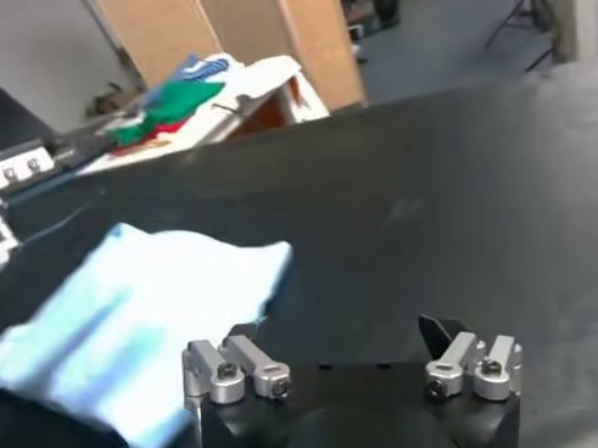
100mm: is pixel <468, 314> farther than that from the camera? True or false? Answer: True
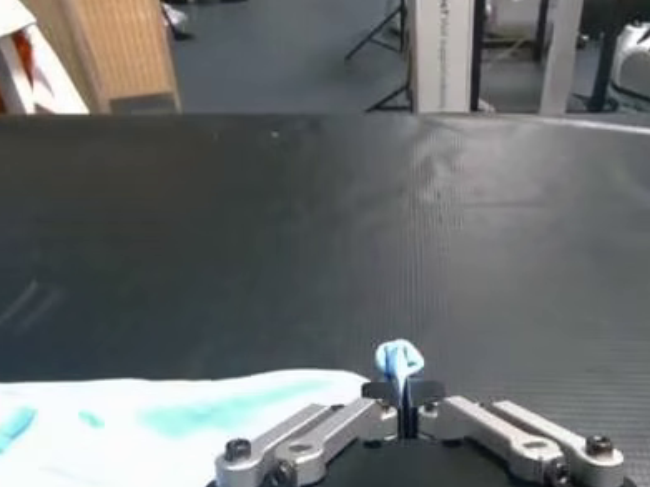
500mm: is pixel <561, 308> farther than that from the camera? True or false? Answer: False
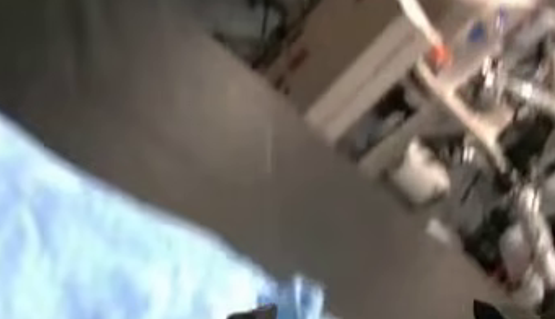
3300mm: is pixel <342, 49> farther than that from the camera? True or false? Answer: False
